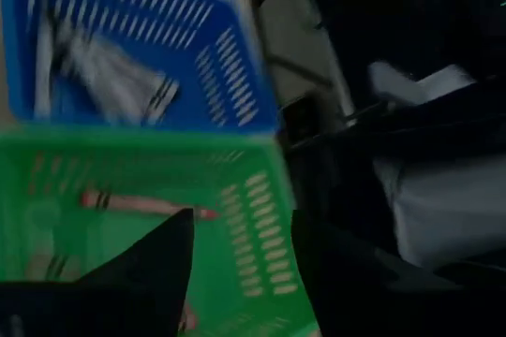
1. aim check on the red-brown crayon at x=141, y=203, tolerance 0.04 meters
no
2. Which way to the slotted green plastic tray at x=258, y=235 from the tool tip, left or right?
right
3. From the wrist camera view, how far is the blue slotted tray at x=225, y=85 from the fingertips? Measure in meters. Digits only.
0.149
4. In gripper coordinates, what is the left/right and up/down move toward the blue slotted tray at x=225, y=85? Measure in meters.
left: 0.005 and up: 0.038
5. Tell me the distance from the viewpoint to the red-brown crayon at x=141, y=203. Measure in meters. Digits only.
0.183
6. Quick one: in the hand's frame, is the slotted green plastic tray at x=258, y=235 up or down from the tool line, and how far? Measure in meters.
down: 0.054
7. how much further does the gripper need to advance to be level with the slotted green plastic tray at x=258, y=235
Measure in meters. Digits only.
0.079
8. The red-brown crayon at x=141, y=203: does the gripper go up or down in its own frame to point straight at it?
down
